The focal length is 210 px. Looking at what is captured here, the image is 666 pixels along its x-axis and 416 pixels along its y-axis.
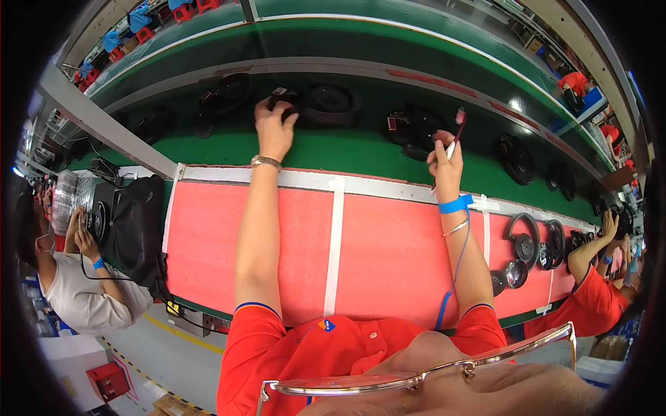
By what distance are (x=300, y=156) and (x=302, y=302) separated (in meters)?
0.309

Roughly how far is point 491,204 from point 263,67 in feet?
2.440

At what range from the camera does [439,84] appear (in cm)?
49.2

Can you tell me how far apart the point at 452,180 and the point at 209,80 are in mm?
735

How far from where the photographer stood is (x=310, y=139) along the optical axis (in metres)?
0.454

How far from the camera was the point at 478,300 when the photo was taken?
1.023 feet

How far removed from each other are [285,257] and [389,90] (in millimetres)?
457

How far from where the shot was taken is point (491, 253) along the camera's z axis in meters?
0.396

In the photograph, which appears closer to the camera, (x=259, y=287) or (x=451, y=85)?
(x=259, y=287)

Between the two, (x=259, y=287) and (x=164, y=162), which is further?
(x=164, y=162)

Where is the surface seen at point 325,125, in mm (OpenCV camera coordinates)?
(-24, -196, 448)

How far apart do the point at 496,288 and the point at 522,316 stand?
226 mm

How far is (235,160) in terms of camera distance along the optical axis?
0.436 meters

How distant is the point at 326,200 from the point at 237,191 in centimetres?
19.0

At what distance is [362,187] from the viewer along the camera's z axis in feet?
1.394

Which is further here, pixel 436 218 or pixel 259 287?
pixel 436 218

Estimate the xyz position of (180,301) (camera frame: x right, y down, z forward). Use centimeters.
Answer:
(-36.7, 20.6, 36.6)

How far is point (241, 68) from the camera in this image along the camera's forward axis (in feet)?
1.651

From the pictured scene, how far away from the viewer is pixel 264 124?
0.361 metres

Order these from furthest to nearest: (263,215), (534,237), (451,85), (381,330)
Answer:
1. (451,85)
2. (534,237)
3. (263,215)
4. (381,330)

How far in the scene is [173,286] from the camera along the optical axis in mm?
366

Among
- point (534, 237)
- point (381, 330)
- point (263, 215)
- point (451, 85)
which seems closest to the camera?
point (381, 330)

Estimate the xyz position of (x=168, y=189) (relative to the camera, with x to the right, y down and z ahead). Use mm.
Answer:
(-431, -62, 417)
